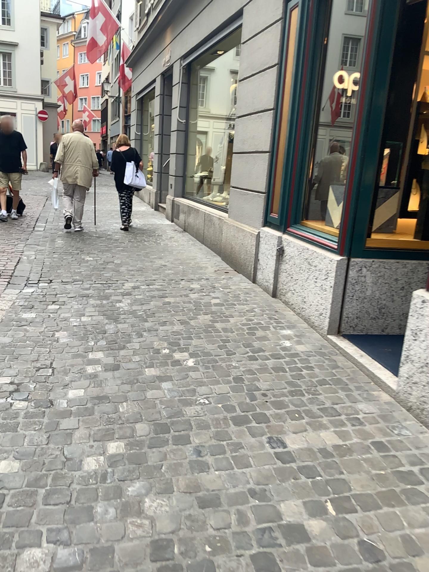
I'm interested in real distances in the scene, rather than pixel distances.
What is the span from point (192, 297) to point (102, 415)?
2.13 metres

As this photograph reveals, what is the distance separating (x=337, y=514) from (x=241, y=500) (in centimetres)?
37

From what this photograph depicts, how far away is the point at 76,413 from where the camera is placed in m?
2.40

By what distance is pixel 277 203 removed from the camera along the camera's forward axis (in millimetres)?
4418

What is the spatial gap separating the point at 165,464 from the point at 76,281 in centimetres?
300

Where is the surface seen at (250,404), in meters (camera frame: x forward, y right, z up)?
(2.60, 0.20, -0.68)

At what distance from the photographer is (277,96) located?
4.29m

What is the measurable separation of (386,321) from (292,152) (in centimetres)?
173

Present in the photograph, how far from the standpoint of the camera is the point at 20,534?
1637 mm

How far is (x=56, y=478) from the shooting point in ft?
6.29

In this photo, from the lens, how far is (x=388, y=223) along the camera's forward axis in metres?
4.13

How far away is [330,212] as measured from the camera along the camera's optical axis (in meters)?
4.36

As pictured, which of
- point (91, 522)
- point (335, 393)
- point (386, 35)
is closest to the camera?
point (91, 522)

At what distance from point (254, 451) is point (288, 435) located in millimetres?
224

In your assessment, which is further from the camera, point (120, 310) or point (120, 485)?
point (120, 310)

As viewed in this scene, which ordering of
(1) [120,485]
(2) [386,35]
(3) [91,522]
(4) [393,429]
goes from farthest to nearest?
(2) [386,35] > (4) [393,429] > (1) [120,485] > (3) [91,522]

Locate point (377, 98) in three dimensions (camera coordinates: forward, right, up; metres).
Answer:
(3.17, 1.09, 1.20)

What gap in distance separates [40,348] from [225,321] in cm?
143

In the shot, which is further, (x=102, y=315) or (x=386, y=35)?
(x=102, y=315)

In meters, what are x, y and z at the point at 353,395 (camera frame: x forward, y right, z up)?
(2.74, 0.80, -0.67)

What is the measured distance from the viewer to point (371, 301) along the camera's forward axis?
11.6 feet

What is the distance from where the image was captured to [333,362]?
125 inches

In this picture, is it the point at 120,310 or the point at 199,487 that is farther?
the point at 120,310
